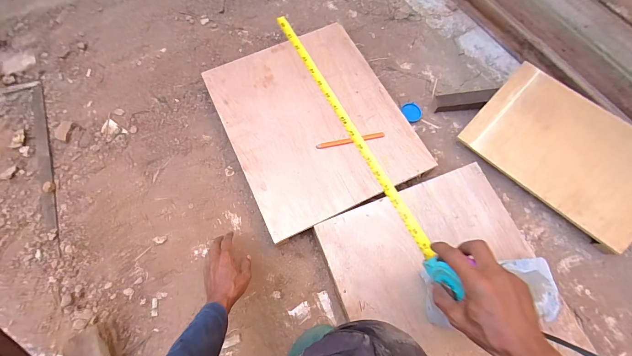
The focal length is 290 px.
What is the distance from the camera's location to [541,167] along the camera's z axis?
2.153ft

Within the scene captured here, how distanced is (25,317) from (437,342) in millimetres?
835

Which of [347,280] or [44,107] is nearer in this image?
[347,280]

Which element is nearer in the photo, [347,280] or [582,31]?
[347,280]

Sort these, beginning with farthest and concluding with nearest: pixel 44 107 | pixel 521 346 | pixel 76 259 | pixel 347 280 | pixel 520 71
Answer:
1. pixel 44 107
2. pixel 520 71
3. pixel 76 259
4. pixel 347 280
5. pixel 521 346

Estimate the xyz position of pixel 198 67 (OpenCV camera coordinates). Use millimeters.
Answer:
(-334, -313, 820)

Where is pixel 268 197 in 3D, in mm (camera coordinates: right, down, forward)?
(-104, 43, 625)

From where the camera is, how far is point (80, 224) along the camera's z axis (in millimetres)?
662

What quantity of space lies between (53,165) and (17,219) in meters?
0.143

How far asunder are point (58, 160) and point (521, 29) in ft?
4.129

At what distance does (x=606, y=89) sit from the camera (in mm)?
688

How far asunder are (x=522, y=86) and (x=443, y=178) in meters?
0.310

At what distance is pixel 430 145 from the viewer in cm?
74.8

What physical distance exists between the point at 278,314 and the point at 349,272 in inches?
6.95

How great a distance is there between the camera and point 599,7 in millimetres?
628

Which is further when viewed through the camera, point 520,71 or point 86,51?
point 86,51

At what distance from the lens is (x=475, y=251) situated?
0.359m

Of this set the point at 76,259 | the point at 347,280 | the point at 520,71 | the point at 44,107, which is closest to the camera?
the point at 347,280

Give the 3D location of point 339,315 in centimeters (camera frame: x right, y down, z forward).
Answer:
(4.9, 28.8, 60.3)

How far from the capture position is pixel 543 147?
0.661 m

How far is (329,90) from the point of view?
1.549ft

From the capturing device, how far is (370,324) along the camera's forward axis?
0.308 m

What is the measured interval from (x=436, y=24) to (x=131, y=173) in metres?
0.965
